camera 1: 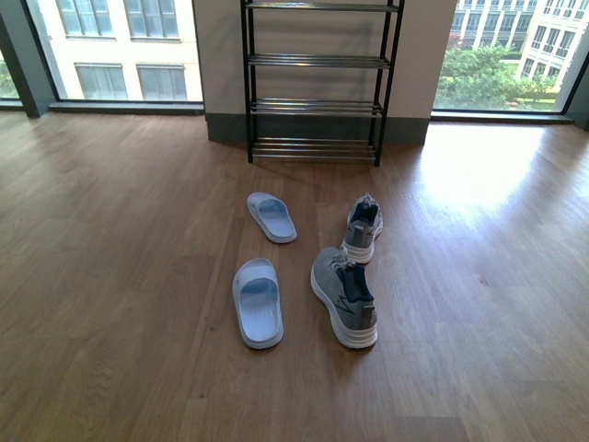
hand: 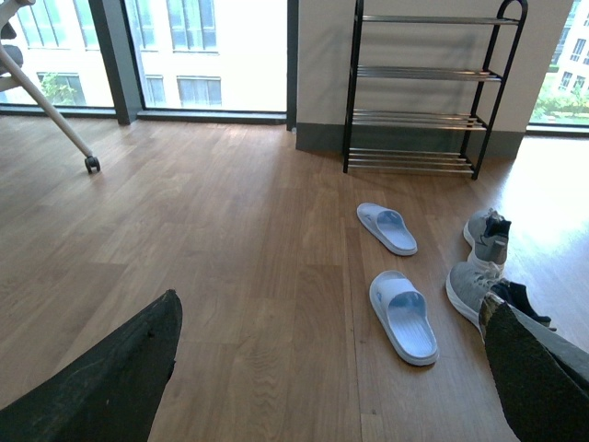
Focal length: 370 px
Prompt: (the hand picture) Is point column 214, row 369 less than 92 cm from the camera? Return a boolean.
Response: True

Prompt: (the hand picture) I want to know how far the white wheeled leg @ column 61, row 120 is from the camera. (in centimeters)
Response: 140.6 cm.

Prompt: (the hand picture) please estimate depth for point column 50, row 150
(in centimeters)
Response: 162.4 cm.

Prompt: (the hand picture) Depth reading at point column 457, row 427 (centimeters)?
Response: 58.3 cm.

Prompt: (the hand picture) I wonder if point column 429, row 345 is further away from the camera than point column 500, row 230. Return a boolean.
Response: False

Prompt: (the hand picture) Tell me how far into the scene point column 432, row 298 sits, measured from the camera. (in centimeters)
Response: 81.9 cm.

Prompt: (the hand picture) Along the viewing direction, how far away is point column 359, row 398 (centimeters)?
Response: 61.8 cm.

